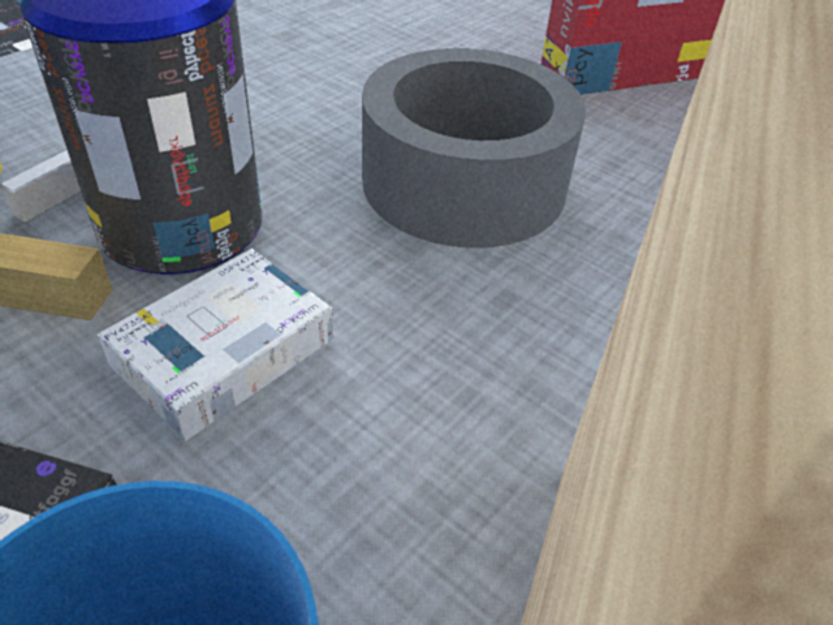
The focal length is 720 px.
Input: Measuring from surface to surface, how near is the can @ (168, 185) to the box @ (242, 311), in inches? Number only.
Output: 0.6
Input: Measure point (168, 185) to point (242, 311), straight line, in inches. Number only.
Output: 2.2
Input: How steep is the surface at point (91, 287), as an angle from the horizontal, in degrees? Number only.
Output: 90
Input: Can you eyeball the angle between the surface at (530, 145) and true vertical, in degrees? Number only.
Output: 90
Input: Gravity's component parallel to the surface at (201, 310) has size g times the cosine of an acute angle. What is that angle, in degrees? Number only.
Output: 90
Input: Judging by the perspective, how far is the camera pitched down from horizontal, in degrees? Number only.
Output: 45
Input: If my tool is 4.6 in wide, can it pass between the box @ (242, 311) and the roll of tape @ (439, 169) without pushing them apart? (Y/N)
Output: N
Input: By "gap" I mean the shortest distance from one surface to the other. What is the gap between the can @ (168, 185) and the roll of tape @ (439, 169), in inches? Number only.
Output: 2.0
